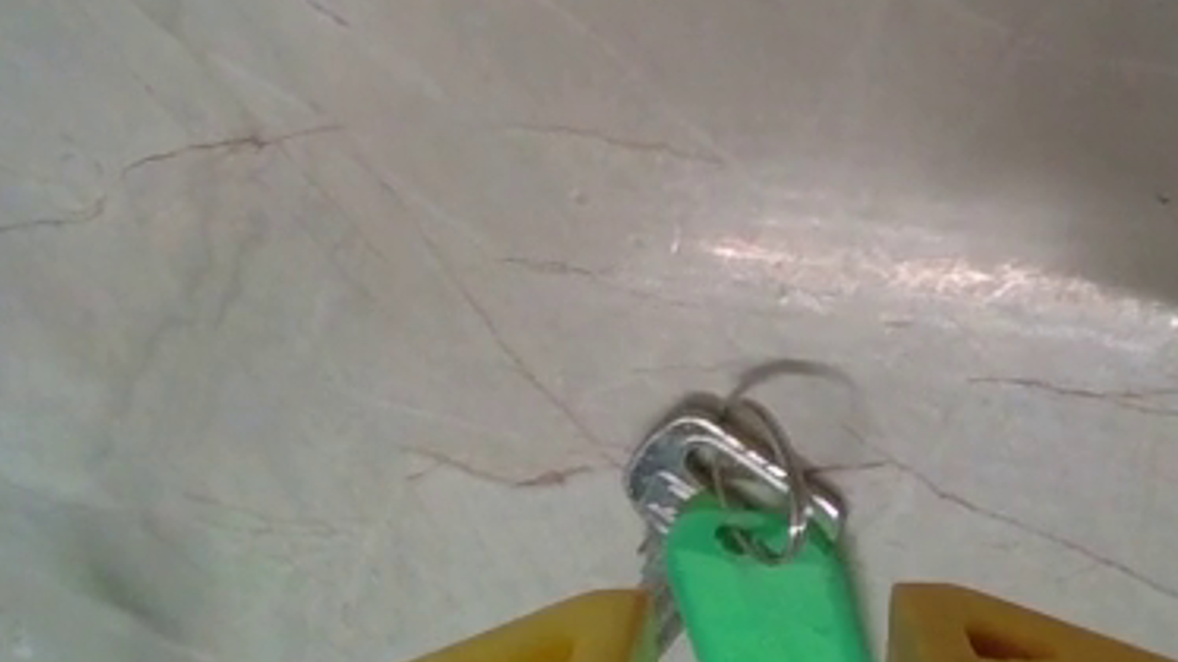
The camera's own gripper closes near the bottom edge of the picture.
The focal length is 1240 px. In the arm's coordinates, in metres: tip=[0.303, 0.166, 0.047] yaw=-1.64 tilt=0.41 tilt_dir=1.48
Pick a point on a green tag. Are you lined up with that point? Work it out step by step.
Green tag: pixel (773, 625)
Going straight down, the gripper lands at: (911, 392)
Error right in the image ≈ -0.015 m
Error up in the image ≈ -0.034 m
Image right, in the arm's axes = (cos(yaw), sin(yaw)) = (cos(-1.64), sin(-1.64)) = (-0.069, -0.998)
Image up, in the arm's axes = (-sin(yaw), cos(yaw)) = (0.998, -0.069)
Move = error right × image right + error up × image up = -0.015 × (-0.069, -0.998) + (-0.034) × (0.998, -0.069) = (-0.033, 0.017) m
Target = tip + move = (0.303, 0.166) + (-0.033, 0.017) = (0.270, 0.183) m
Length of the move = √((-0.033)² + 0.017²) = 0.037 m
Lined up (within 0.02 m)? 0.037 ≥ 0.02, so no
